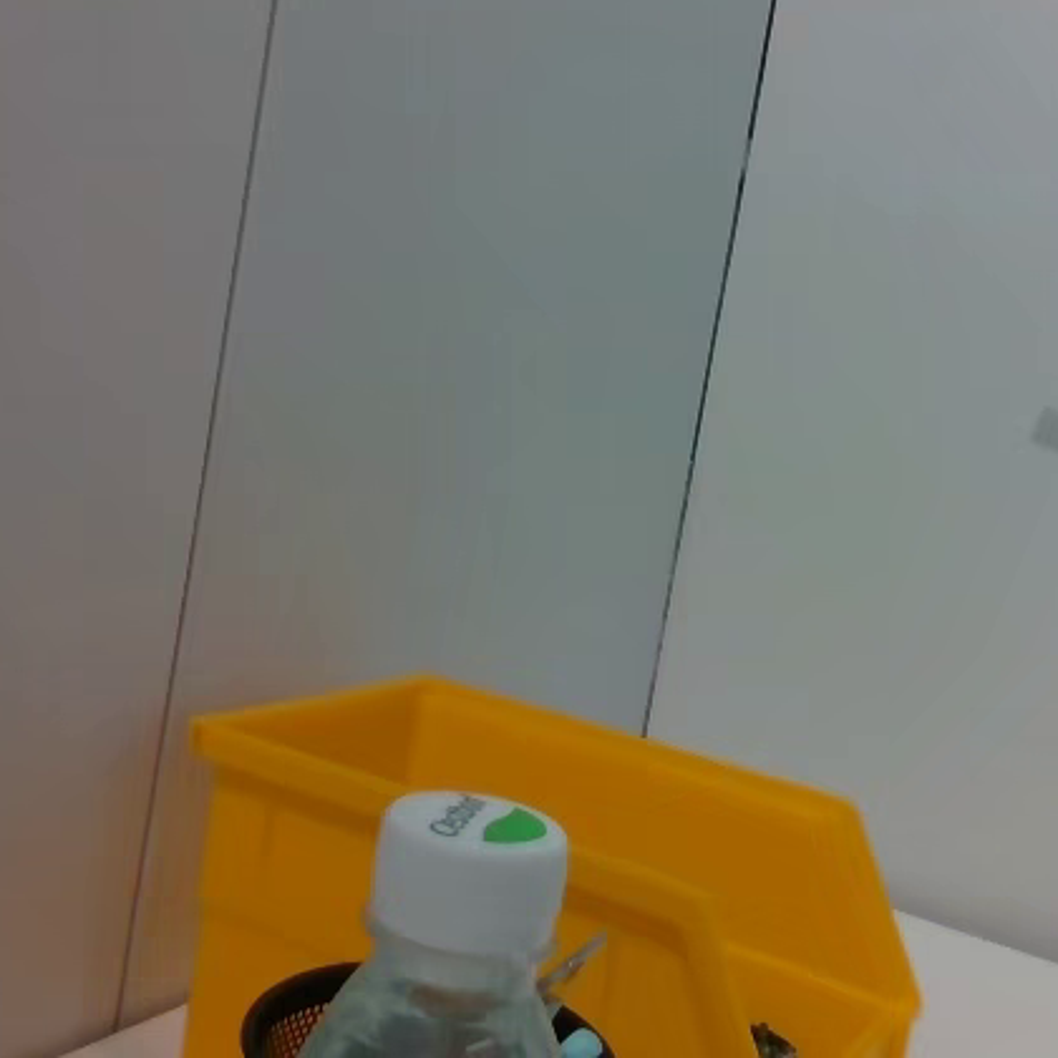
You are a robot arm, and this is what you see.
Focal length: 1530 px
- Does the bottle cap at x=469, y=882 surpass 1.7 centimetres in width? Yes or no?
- yes
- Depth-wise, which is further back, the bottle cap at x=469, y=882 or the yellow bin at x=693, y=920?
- The yellow bin is further.
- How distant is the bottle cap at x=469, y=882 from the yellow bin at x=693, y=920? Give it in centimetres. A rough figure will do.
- Somewhere around 19 centimetres.
